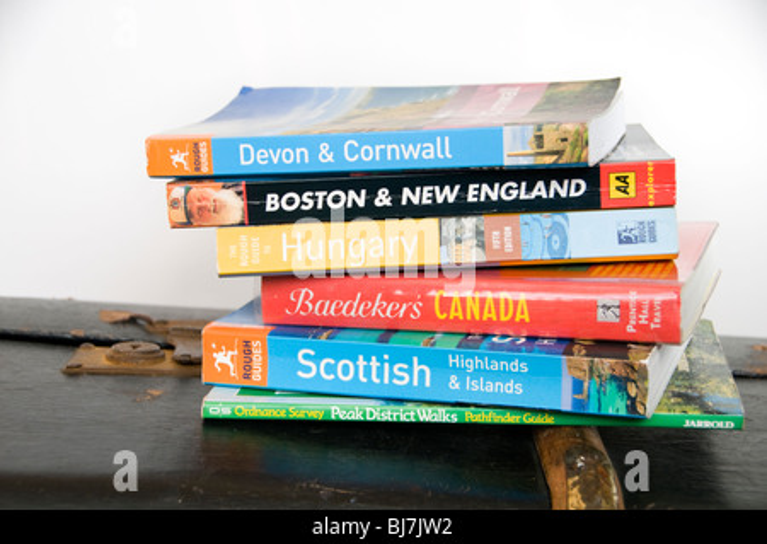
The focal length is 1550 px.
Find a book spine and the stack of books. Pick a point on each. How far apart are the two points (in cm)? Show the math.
Book spine: pixel (442, 413), depth ≈ 68.0 cm
Stack of books: pixel (449, 258), depth ≈ 69.0 cm
Gap across the image ≈ 6.8 cm
Depth gap = 69.0 - 68.0 = 1.0 cm
Distance = √(gap across the image² + depth gap²) = √(6.8² + 1.0²) = 6.9 cm
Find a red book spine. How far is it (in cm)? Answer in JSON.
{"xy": [483, 307], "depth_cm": 68.1}
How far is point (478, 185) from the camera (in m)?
0.68
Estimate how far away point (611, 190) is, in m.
0.68
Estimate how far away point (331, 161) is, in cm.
68.4
